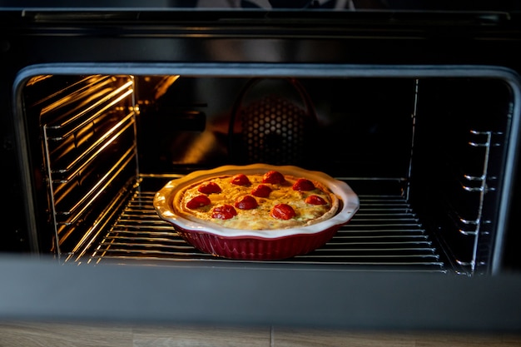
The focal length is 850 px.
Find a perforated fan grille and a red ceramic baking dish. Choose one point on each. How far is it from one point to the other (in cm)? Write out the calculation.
Perforated fan grille: at (274, 131), depth ≈ 128.3 cm
Red ceramic baking dish: at (255, 237), depth ≈ 109.7 cm
Offset across the image ≈ 14.9 cm
Depth offset = 128.3 - 109.7 = 18.6 cm
Distance = sqrt(offset across the image^2 + depth offset^2) = sqrt(14.9^2 + 18.6^2) = 23.8 cm
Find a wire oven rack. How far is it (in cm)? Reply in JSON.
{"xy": [346, 250], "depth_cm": 113.6}
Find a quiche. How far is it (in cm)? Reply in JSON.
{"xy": [255, 201], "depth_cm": 120.2}
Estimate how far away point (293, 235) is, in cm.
110.2
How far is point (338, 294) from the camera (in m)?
0.804
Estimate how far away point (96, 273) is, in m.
0.811
